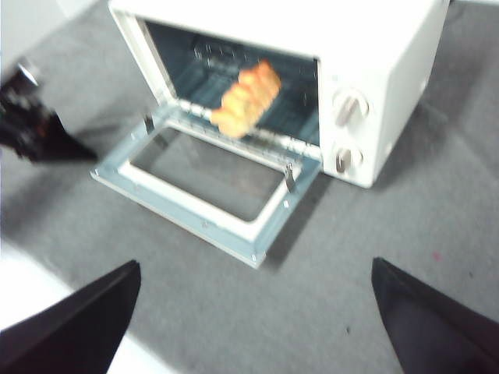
Query: For a 6.9 cm opening, is the bread @ 245,97 narrow enough? Return a boolean.
Result: true
Query: how far away is the oven @ 374,47 from the lowered door @ 196,219
Answer in a sentence.
Result: Going straight from the lowered door @ 196,219 to the oven @ 374,47 covers 28.1 cm.
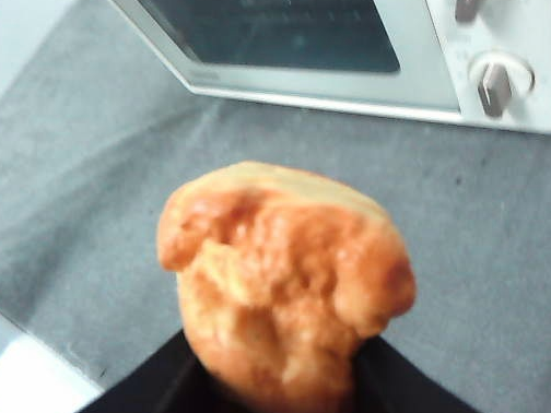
Query: For a 2 cm opening, is the golden-brown bread @ 281,290 narrow enough? Return a boolean.
Result: false
Query: how far away is the oven @ 352,28 from the golden-brown bread @ 281,290
Answer in a sentence.
Result: Going straight from the golden-brown bread @ 281,290 to the oven @ 352,28 covers 28.3 cm.
